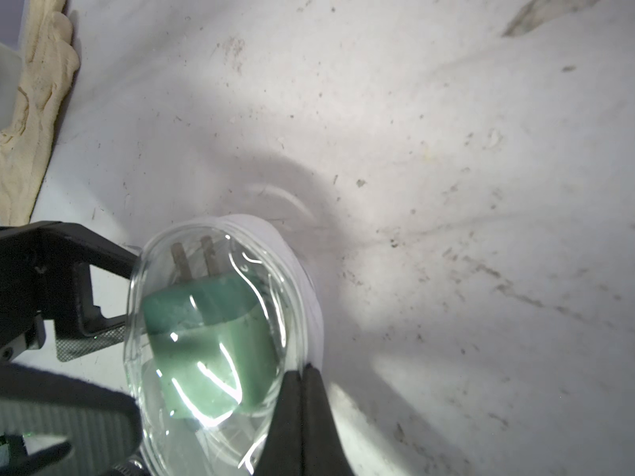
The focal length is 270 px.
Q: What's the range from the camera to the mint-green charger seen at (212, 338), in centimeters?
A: 9.4 cm
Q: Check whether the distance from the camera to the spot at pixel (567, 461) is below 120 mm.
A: Yes
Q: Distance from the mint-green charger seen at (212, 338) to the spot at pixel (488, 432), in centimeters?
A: 9.2 cm
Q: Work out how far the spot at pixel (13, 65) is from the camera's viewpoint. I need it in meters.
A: 0.090 m
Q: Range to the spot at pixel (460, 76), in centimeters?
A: 8.9 cm
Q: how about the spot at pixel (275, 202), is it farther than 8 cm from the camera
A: Yes
